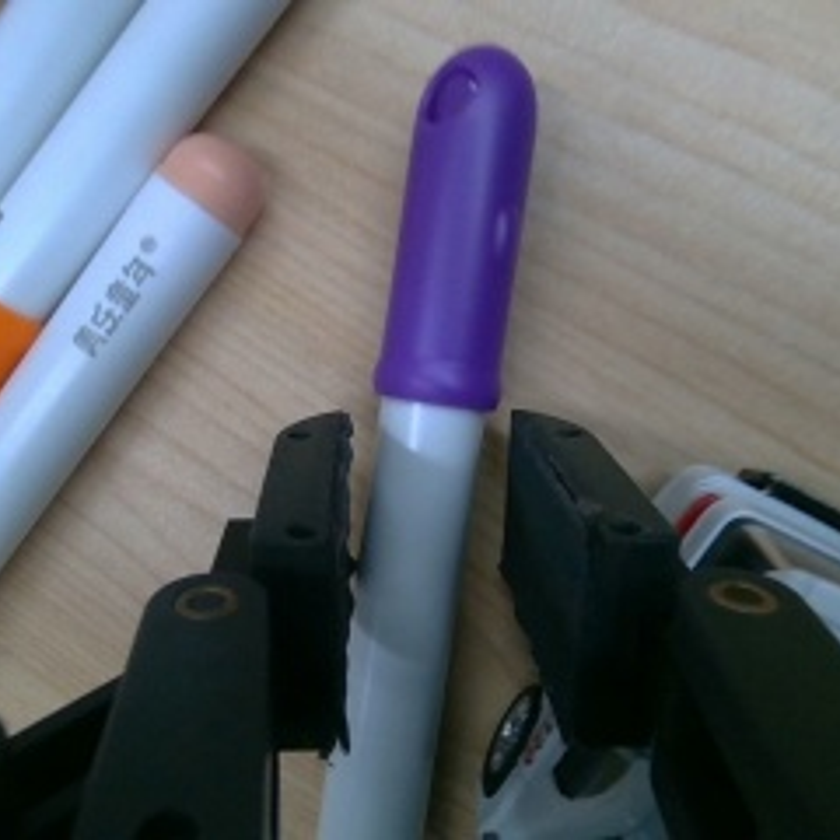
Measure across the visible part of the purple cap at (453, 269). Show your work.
Real size ≈ 3.9 cm
Edges: (434, 404), (485, 47)
Size in the image = √((485 − 434)² + (404 − 47)²) = 361 px
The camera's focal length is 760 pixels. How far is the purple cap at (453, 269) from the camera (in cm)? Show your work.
Depth = focal length × real size ÷ size in the image = 760 × 3.9 ÷ 361 = 8.2 cm
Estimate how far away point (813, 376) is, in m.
0.11
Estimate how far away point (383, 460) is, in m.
0.09
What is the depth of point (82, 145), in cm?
10.2
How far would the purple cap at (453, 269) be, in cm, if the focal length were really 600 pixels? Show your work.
Depth = focal length × real size ÷ size in the image = 600 × 3.9 ÷ 361 = 6.5 cm
